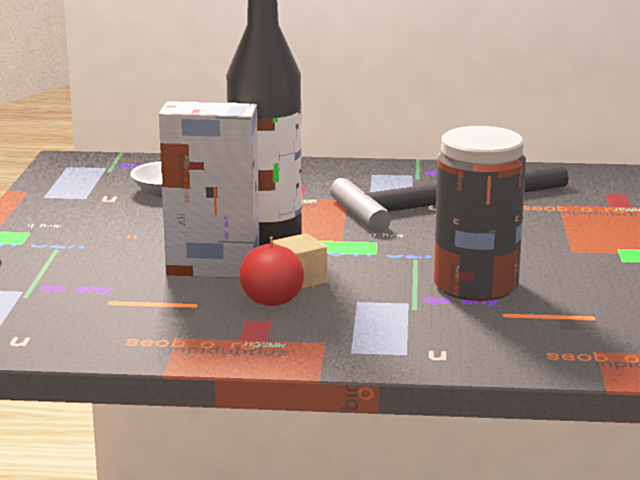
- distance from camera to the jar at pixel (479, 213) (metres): 1.29
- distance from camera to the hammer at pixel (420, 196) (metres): 1.55
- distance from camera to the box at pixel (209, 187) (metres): 1.34
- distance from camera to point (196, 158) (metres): 1.33
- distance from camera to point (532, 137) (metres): 1.92
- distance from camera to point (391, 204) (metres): 1.54
